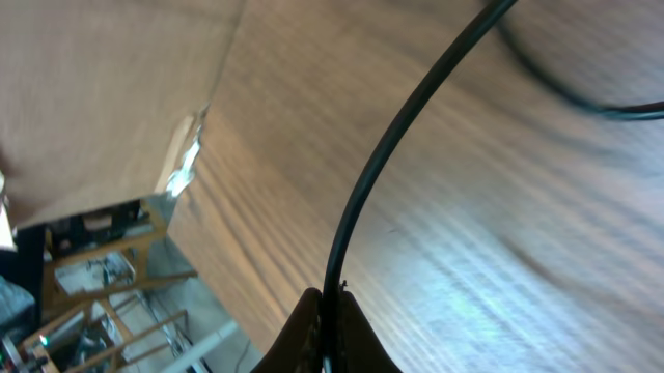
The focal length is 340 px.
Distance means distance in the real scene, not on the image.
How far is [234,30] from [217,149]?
8.2cm

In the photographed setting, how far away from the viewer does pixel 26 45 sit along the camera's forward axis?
5.49 inches

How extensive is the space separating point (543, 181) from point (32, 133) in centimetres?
23.7

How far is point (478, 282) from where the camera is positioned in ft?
0.522

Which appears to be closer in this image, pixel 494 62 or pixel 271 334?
pixel 494 62

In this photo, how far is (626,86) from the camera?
0.373 ft

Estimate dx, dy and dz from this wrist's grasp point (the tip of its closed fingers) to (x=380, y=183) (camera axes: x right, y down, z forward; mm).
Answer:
(25, -35, 81)

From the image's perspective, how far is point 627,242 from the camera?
4.88 inches

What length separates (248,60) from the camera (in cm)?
20.5

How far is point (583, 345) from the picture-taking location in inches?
5.54

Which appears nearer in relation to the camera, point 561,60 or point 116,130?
point 561,60

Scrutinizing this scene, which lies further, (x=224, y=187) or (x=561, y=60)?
(x=224, y=187)

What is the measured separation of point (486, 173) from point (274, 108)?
0.407 ft

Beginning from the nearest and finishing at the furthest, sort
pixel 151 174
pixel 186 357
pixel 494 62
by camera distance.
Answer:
pixel 494 62
pixel 151 174
pixel 186 357

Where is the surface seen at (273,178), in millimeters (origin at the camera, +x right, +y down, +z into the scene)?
(-39, -5, 219)

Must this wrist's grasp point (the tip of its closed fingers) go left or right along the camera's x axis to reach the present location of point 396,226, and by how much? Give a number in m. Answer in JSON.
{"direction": "right", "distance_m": 0.034}

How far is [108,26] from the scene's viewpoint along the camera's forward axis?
6.16 inches

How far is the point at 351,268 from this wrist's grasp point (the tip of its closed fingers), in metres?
0.107

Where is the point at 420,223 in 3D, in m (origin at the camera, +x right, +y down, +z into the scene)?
(0.044, 0.018, 0.169)

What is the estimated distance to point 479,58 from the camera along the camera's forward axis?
5.36 inches

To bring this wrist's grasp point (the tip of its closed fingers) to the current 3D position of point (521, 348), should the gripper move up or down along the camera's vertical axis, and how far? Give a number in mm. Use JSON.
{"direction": "down", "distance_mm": 42}

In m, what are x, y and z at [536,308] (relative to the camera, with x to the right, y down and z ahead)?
(0.090, 0.054, 0.147)

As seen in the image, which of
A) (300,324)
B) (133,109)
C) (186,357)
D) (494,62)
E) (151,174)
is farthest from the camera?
(186,357)

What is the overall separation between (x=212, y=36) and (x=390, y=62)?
11.5cm

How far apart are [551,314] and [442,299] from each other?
0.047 metres

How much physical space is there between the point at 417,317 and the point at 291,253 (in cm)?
9.0

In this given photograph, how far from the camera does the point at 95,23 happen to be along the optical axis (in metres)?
0.152
